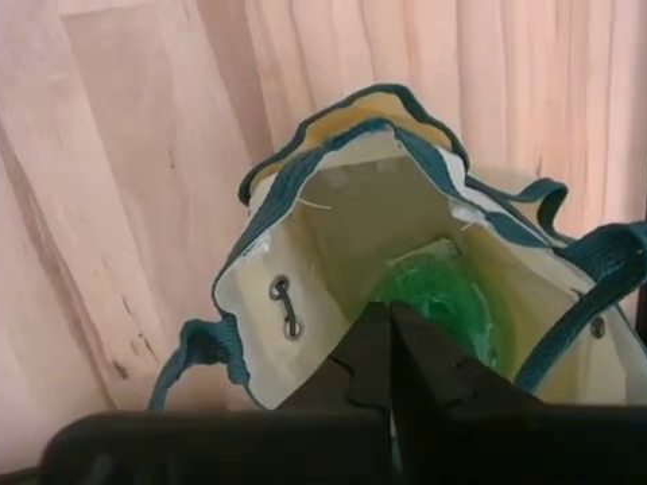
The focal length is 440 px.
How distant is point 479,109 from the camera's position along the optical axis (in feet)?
0.858

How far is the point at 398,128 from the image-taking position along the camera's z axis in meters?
0.135

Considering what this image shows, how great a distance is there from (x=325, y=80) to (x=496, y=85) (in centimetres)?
10.4

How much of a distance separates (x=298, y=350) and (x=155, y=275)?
141mm

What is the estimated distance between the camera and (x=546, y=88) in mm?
261

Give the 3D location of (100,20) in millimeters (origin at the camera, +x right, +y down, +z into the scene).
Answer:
(-114, -114, 229)

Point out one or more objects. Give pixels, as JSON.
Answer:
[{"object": "green spray bottle", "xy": [437, 307]}]

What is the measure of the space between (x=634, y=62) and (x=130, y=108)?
30.3cm

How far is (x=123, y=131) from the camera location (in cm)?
24.7

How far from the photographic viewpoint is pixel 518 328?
0.720 feet

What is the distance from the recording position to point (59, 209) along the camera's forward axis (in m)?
0.257

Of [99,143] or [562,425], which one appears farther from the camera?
[99,143]

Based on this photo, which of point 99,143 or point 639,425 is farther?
point 99,143

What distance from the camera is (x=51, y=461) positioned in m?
0.036

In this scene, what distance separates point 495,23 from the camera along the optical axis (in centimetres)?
24.7

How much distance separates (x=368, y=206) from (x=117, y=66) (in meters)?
0.158

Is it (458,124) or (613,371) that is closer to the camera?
(613,371)

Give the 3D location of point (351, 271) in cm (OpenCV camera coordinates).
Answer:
(1.8, 1.9, 28.3)
